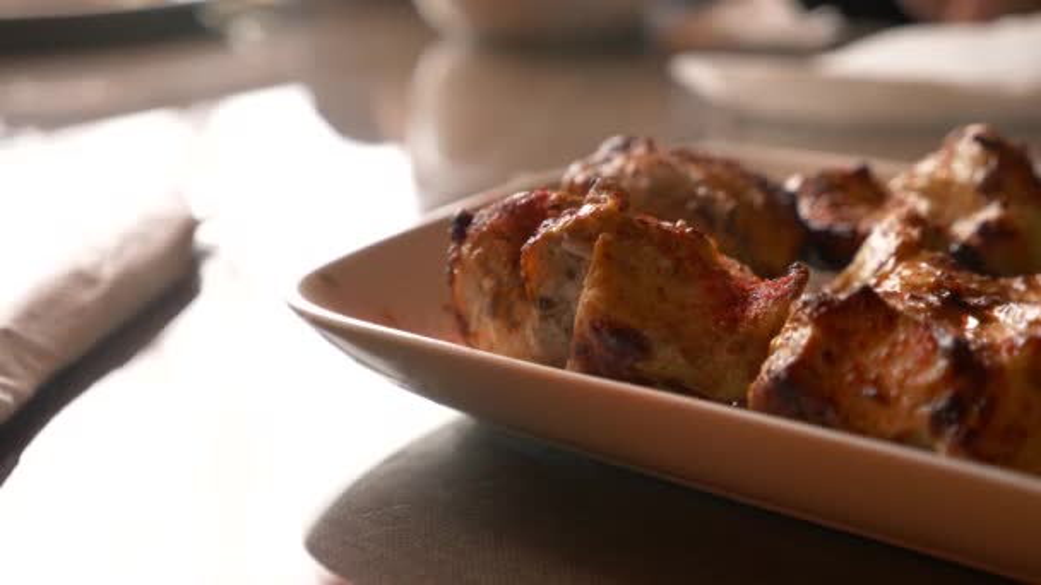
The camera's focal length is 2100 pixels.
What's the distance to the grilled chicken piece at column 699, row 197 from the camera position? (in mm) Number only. 521
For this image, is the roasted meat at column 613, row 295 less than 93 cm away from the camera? yes
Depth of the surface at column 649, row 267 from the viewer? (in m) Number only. 0.439
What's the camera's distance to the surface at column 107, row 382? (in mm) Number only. 514
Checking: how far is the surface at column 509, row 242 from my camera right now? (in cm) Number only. 46.4
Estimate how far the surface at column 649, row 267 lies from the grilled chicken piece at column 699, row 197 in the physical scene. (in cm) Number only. 8.7
